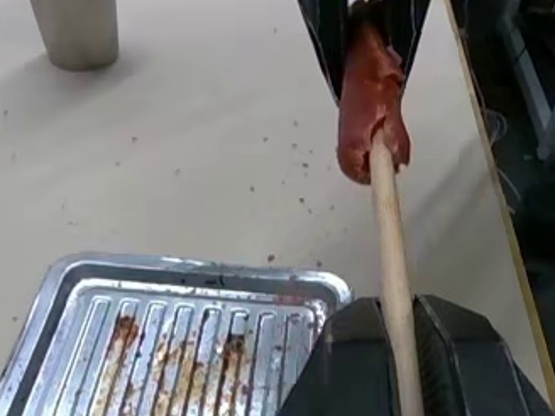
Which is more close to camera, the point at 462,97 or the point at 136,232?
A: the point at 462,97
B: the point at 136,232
B
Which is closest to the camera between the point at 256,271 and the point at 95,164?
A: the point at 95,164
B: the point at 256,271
B
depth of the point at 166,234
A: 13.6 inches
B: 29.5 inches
A
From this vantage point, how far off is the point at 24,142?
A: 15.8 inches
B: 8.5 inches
A
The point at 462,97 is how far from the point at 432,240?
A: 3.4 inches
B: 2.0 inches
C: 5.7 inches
C
